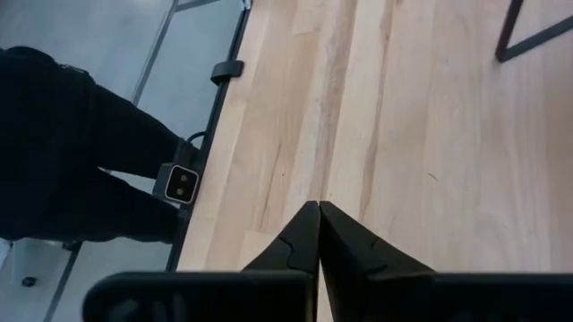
the spot at x=448, y=259 compared to the spot at x=132, y=268, nearer	The spot at x=448, y=259.
larger camera distance the spot at x=162, y=46 or the spot at x=288, y=72	The spot at x=162, y=46.
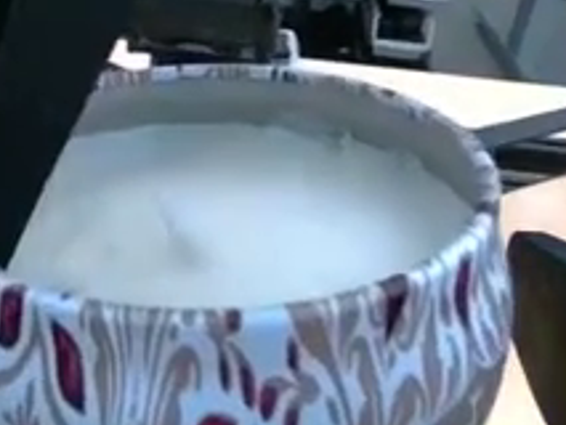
larger camera distance the spot at x=91, y=336 or the spot at x=463, y=11	The spot at x=463, y=11.
